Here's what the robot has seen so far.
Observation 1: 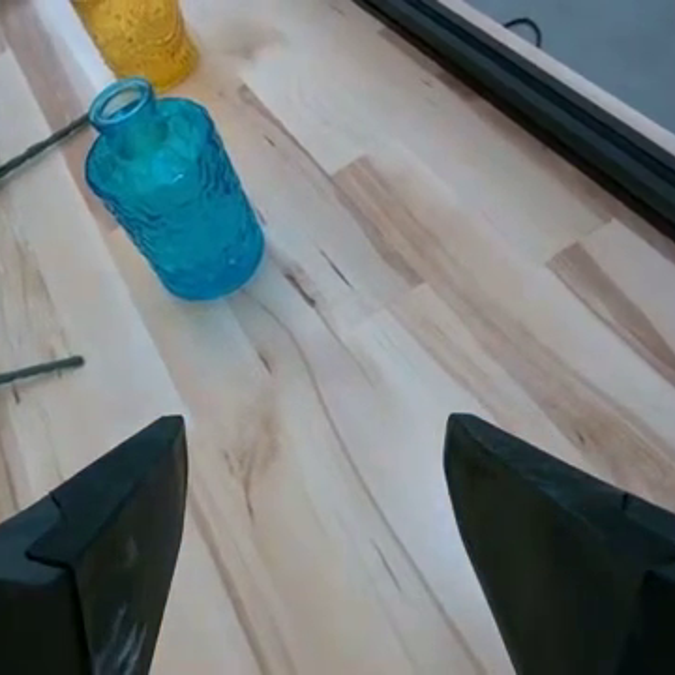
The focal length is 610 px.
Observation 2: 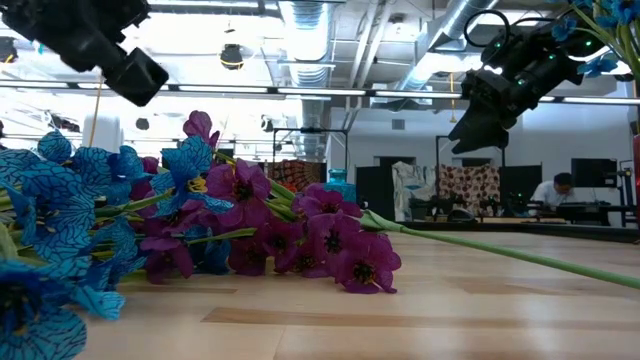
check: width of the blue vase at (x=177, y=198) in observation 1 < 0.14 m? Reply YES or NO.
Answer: YES
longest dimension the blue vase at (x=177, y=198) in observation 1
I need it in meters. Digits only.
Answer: 0.117
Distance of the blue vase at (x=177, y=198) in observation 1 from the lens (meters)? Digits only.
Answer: 0.272
